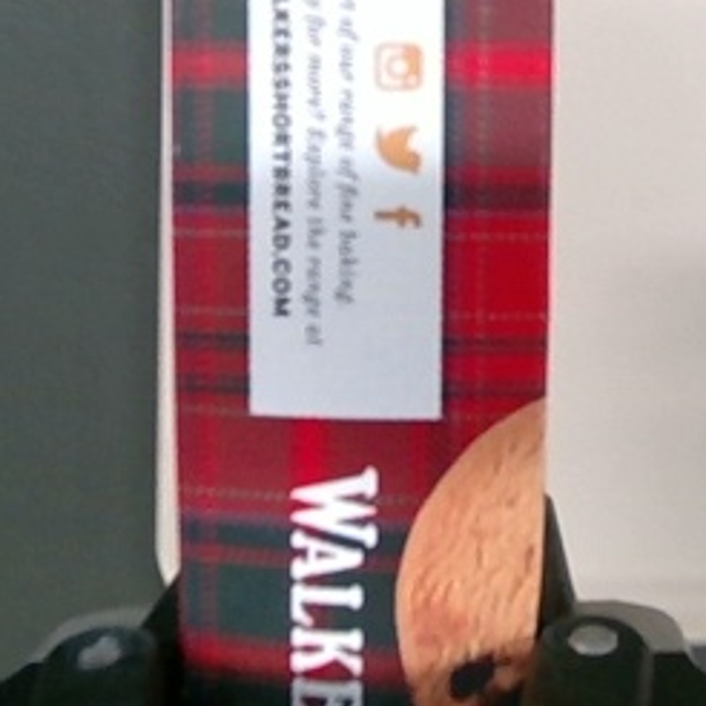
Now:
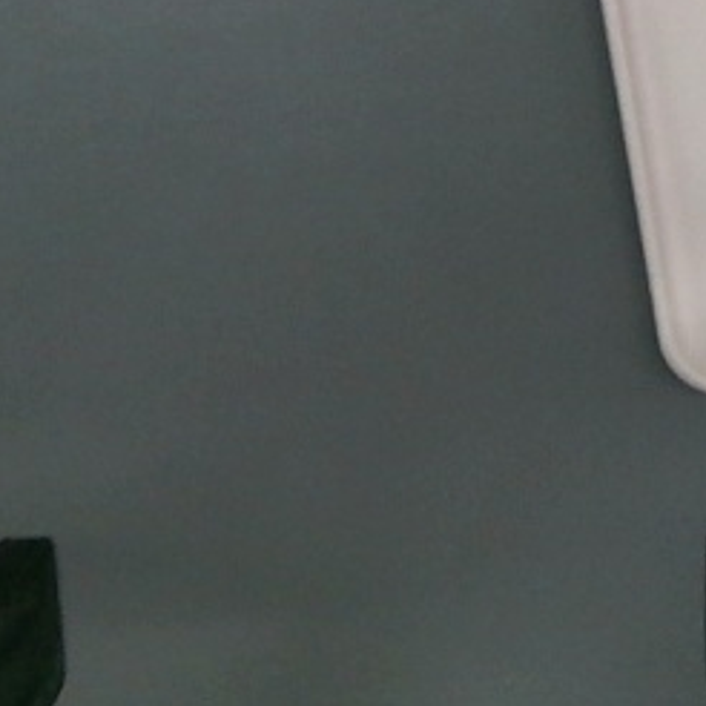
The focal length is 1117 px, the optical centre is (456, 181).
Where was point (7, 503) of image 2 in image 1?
out of view
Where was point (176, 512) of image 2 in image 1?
out of view
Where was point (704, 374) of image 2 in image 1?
hidden
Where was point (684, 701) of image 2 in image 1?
out of view
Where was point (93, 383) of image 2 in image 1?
out of view
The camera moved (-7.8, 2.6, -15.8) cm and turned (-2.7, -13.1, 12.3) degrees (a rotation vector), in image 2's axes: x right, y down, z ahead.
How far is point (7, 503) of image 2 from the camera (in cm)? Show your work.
Match in image 1: out of view, so can't triangulate
Estimated depth ≈ 56.6 cm
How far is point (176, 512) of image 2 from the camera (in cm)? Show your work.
Match in image 1: out of view, so can't triangulate
Estimated depth ≈ 56.1 cm
